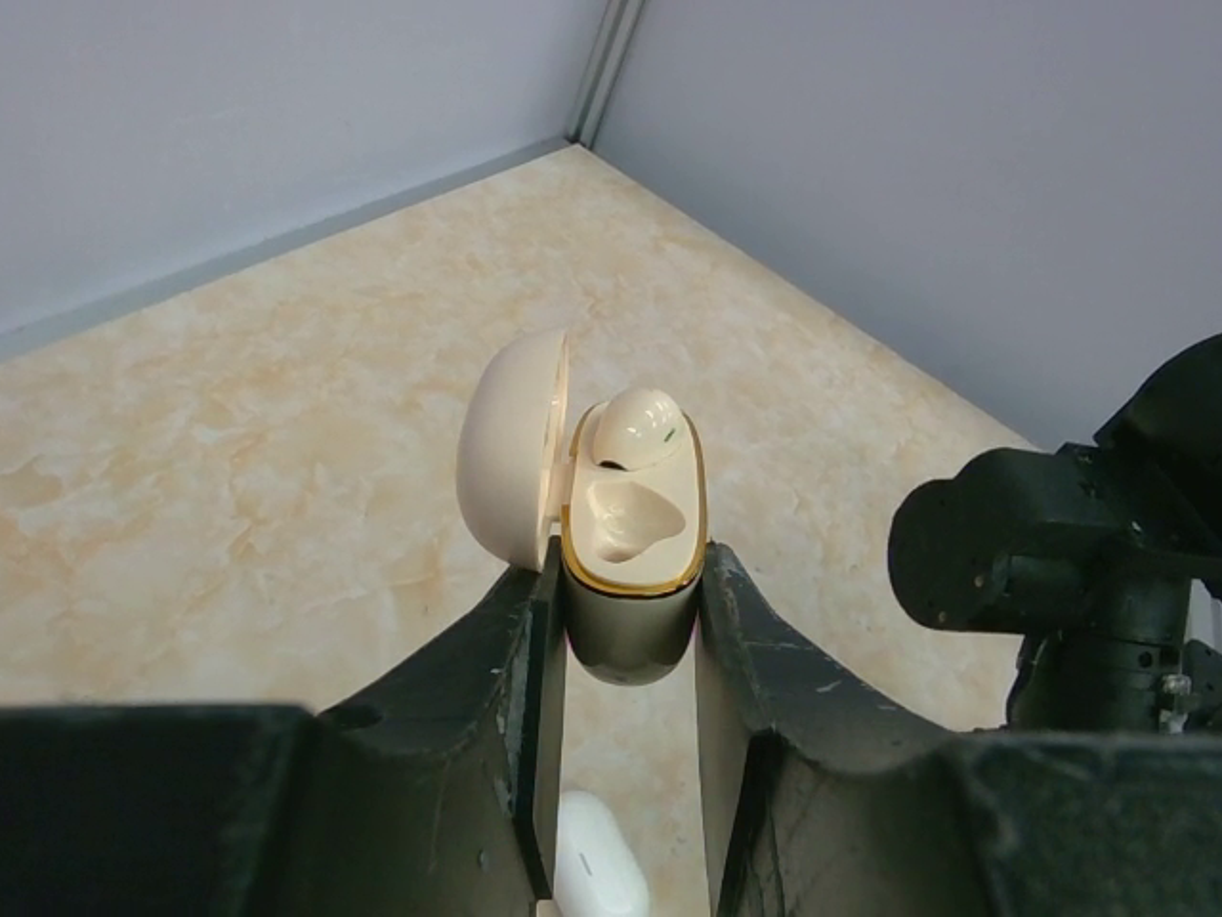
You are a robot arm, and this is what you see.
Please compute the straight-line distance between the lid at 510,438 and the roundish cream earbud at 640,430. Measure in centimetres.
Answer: 2.8 centimetres
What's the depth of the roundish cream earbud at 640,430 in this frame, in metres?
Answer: 0.140 metres
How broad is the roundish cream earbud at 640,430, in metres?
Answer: 0.016 metres
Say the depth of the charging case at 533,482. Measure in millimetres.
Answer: 118 millimetres
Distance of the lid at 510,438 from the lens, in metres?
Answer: 0.120 metres
